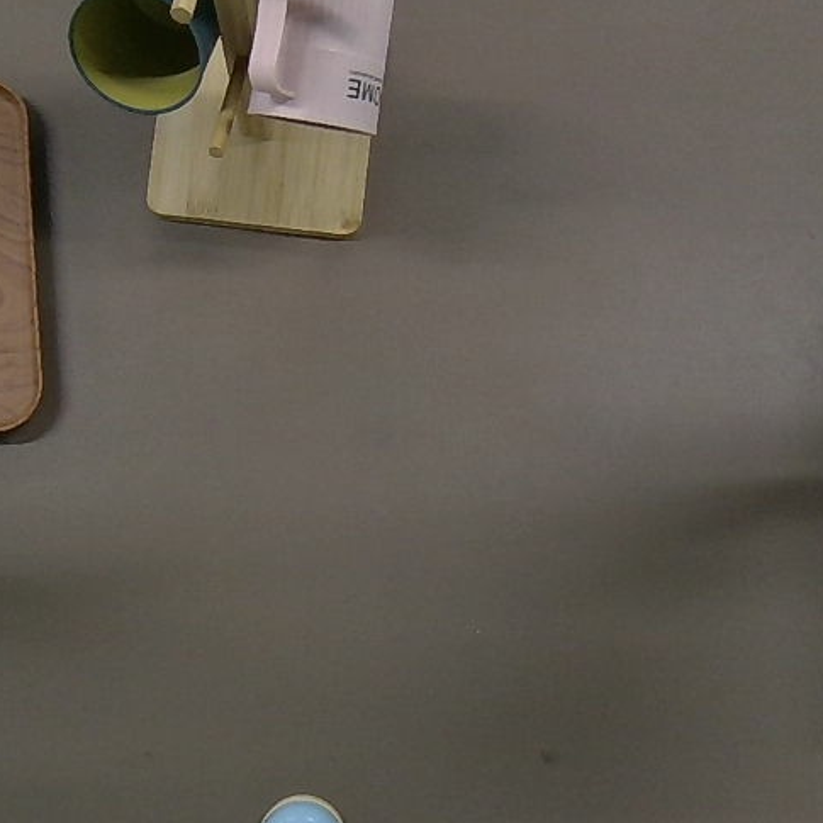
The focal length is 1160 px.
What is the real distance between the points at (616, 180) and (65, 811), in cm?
62.3
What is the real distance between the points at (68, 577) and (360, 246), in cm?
33.0
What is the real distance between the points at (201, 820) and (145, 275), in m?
0.405
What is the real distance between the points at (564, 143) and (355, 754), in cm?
48.4
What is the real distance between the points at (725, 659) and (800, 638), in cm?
5.7
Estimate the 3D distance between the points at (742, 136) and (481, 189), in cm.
20.4
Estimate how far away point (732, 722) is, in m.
0.842
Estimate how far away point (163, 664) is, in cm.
84.3
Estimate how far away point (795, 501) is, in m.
0.851
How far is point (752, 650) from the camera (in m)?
0.844
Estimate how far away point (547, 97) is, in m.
0.880
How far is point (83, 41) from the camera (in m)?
0.705
